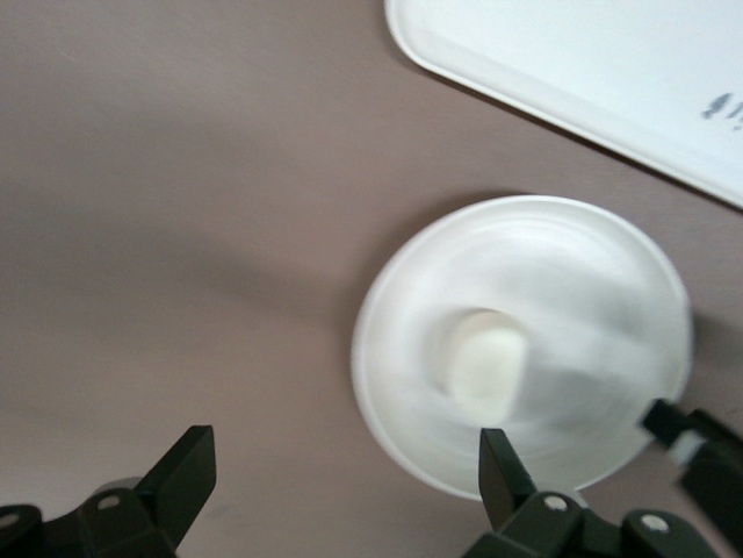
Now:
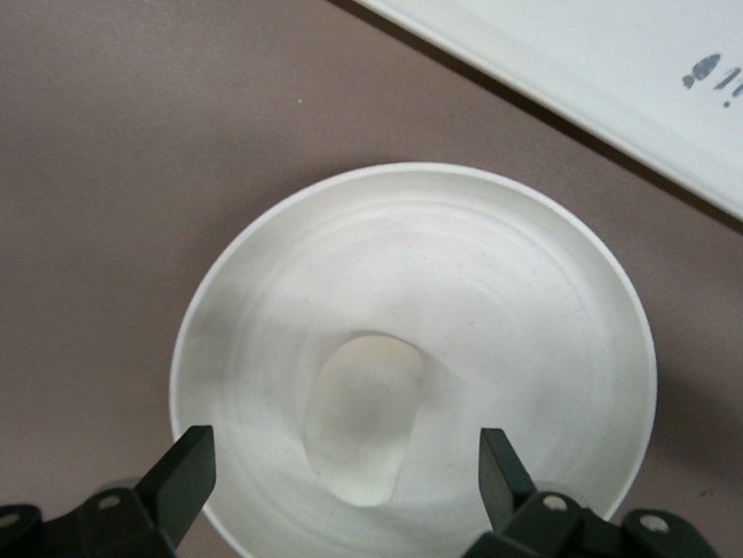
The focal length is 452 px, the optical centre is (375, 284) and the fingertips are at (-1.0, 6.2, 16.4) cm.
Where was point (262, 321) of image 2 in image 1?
[407, 306]
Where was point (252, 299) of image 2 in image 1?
[401, 291]
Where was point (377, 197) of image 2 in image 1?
[486, 217]
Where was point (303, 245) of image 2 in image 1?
[435, 253]
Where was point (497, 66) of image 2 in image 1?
[563, 120]
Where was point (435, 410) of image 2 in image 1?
[532, 361]
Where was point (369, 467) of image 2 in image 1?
[490, 401]
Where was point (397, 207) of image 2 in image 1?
[499, 222]
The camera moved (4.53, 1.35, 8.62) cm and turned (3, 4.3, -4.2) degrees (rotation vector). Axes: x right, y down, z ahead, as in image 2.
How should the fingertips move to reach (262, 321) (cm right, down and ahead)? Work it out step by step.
Same point in image 1: (407, 306)
Lens distortion: small
With the camera's turn undone = (407, 306) rotated by (-3, -4.3, 4.2) degrees = (371, 331)
Disparity in x = 371 - 262 = 109 px
Pixels from centre = 371 - 375 = -4 px
Depth = (focal length * move right - pixels from centre * move ahead) / disparity = (452 * 4.53 - (-4) * 8.62) / 109 = (2047.56 - (-34.48)) / 109 = 2082.04 / 109 = 19.1 cm
Right of the camera = (x - centre x) * depth / focal length = (262 - 375) * 19.1 / 452 = -4.8 cm
Down from the camera = (y - centre y) * depth / focal length = (321 - 284) * 19.1 / 452 = 1.6 cm
Offset = (right, down, depth) - fingertips = (-4.8, 1.6, 19.1) - (-1.0, 6.2, 16.4) = (-3.8, -4.6, 2.7) cm
Between the fingers? no
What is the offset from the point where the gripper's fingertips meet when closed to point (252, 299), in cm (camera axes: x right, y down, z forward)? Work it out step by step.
Same point in image 1: (401, 291)
Lens distortion: small
With the camera's turn undone = (401, 291) rotated by (-3, -4.3, 4.2) degrees = (366, 315)
Disparity in x = 366 - 252 = 114 px
Pixels from centre = 366 - 375 = -9 px
Depth = (focal length * move right - pixels from centre * move ahead) / disparity = (452 * 4.53 - (-9) * 8.62) / 114 = (2047.56 - (-77.58)) / 114 = 2125.14 / 114 = 18.6 cm
Right of the camera = (x - centre x) * depth / focal length = (252 - 375) * 18.6 / 452 = -5.1 cm
Down from the camera = (y - centre y) * depth / focal length = (299 - 284) * 18.6 / 452 = 0.6 cm
Offset = (right, down, depth) - fingertips = (-5.1, 0.6, 18.6) - (-1.0, 6.2, 16.4) = (-4.1, -5.6, 2.2) cm
Between the fingers? no
